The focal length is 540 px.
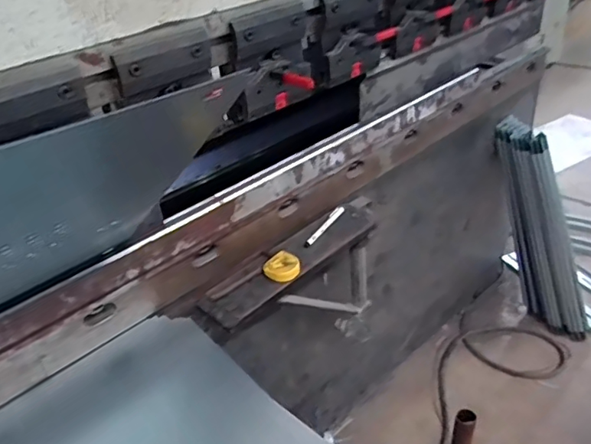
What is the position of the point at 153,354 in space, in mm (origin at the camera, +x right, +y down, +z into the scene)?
(-220, 206, 834)

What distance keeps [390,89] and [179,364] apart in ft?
2.530

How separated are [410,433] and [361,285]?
525 millimetres

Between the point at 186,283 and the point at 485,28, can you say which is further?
the point at 485,28

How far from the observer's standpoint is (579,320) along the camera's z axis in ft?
5.847

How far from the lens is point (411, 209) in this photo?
1.407 m

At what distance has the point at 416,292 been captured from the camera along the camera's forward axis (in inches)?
63.92

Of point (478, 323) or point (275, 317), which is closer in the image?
point (275, 317)

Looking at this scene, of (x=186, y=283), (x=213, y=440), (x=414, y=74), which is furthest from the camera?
(x=414, y=74)

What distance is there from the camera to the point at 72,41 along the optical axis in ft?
2.219

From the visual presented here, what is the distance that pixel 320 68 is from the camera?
3.361 ft

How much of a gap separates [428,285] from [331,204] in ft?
2.220

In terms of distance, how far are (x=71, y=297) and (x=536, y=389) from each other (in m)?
1.403

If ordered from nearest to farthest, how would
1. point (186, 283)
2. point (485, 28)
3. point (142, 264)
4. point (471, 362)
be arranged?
point (142, 264) → point (186, 283) → point (485, 28) → point (471, 362)

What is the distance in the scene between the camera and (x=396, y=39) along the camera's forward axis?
1159 millimetres

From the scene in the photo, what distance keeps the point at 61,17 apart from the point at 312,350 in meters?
0.917

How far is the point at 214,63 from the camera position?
0.831 m

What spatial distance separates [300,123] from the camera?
47.68 inches

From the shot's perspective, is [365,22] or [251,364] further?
[251,364]

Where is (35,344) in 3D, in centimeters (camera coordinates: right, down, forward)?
(-37.0, 17.4, 76.6)

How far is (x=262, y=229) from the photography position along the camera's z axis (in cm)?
102.8

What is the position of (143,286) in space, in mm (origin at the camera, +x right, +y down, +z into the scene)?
(-247, 105, 874)

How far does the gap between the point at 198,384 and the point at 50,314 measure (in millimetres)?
233
